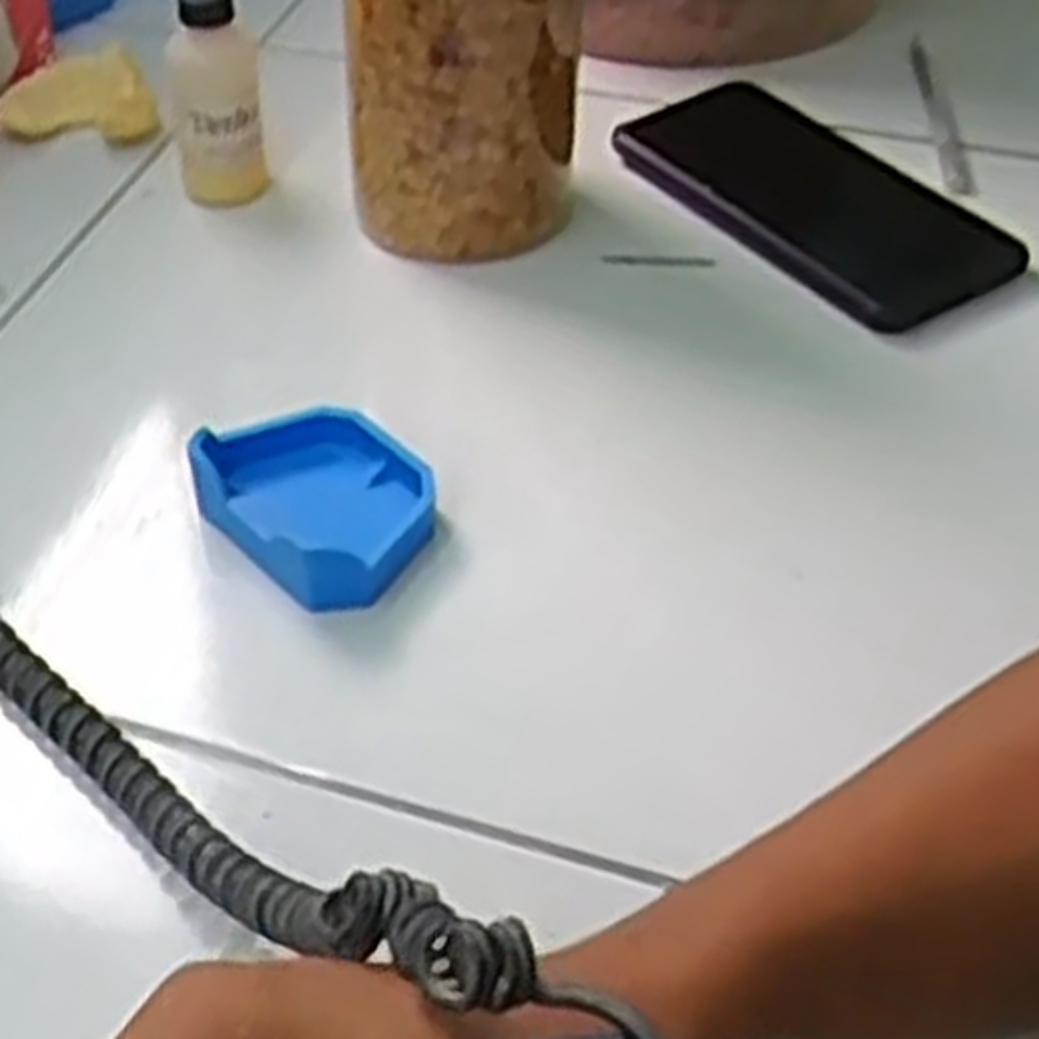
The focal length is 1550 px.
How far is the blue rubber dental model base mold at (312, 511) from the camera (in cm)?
49.5
